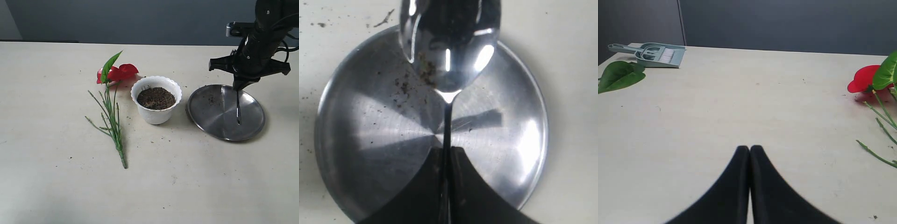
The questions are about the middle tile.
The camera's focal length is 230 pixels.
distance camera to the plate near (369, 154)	21.4 centimeters.
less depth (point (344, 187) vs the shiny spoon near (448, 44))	The shiny spoon near (448, 44).
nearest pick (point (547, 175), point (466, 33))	Point (466, 33).
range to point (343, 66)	19.5 centimeters.
